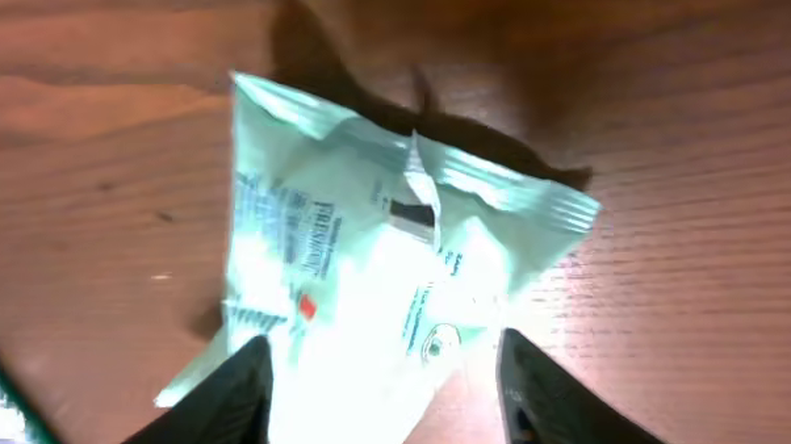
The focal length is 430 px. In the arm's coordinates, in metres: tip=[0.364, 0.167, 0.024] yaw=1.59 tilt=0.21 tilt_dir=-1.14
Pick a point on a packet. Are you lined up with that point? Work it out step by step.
Packet: pixel (392, 234)
Spot straight below the gripper: (384, 341)
Offset right in the image: about 0.001 m
Offset up in the image: about 0.028 m
Image right, in the arm's axes = (cos(yaw), sin(yaw)) = (cos(1.59), sin(1.59)) = (-0.019, 1.000)
Image up, in the arm's axes = (-sin(yaw), cos(yaw)) = (-1.000, -0.019)
Move = offset right * image right + offset up * image up = 0.001 * (-0.019, 1.000) + 0.028 * (-1.000, -0.019) = (-0.028, 0.000) m
Target = tip + move = (0.364, 0.167) + (-0.028, 0.000) = (0.336, 0.167) m
Length of the move = sqrt((-0.028)^2 + 0.000^2) = 0.028 m
Lined up (within 0.02 m)? 0.028 >= 0.02, so no
